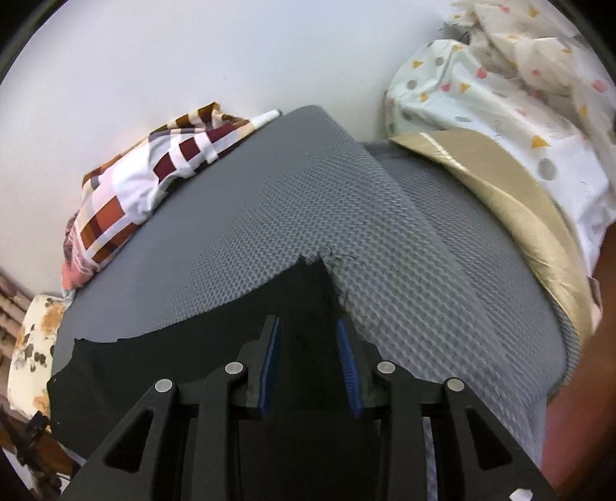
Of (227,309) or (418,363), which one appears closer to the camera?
(418,363)

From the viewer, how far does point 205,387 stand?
6.6 cm

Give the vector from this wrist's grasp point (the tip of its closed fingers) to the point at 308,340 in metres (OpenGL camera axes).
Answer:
(0.000, -0.013, -0.014)

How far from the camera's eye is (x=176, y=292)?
23.9 centimetres

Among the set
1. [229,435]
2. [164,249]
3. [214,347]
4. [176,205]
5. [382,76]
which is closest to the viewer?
[229,435]

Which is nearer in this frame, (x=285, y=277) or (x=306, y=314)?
(x=306, y=314)

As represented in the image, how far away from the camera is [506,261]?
0.17 meters

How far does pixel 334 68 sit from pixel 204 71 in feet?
0.95

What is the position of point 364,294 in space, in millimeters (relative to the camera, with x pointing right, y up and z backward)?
(36, -20, -145)

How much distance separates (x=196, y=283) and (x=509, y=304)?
0.30m

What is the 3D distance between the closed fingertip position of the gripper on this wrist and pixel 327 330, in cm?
1.8

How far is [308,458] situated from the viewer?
0.10 m

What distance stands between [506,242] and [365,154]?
176 millimetres

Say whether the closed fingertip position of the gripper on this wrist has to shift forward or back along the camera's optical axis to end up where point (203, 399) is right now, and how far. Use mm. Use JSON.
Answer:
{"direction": "back", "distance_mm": 68}

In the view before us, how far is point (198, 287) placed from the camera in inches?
8.84

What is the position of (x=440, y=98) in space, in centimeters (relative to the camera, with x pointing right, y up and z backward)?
(26.2, 32.1, -32.9)

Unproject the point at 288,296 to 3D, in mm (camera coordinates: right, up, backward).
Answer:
(-13, -25, -169)

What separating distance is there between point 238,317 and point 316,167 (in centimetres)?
17.1

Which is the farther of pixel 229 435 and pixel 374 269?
pixel 374 269

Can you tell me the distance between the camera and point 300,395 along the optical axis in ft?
0.41

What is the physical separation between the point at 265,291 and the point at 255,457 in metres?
0.12

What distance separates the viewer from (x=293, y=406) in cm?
12.2

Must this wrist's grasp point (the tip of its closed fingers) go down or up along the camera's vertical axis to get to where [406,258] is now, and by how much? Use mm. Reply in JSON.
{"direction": "up", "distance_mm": 39}

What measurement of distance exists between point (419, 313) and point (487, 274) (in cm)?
10.9

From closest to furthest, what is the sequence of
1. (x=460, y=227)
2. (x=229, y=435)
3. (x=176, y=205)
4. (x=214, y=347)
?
(x=229, y=435)
(x=214, y=347)
(x=460, y=227)
(x=176, y=205)

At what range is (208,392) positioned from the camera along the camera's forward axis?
64 millimetres

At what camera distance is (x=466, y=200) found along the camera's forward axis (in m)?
0.22
